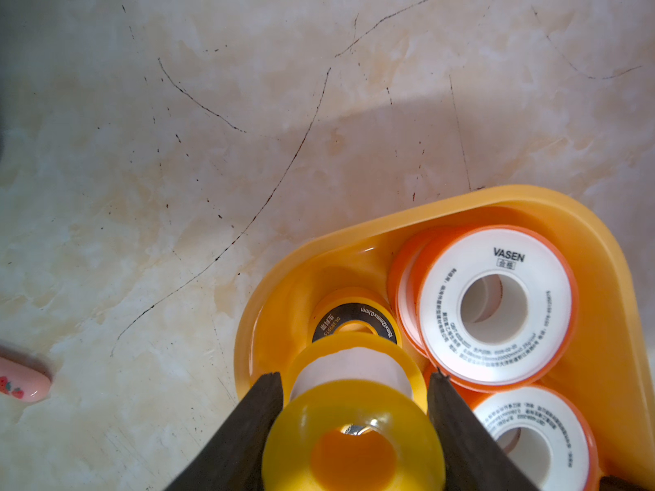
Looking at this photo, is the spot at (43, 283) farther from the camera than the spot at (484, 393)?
yes
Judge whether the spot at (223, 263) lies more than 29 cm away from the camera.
no
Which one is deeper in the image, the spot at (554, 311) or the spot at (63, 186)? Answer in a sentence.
The spot at (63, 186) is deeper.
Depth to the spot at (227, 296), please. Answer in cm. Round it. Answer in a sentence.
It's 17 cm away.
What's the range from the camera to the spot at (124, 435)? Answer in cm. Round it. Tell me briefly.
Somewhere near 18 cm.
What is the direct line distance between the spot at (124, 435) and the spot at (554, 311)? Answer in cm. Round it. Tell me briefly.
Estimated: 25 cm.
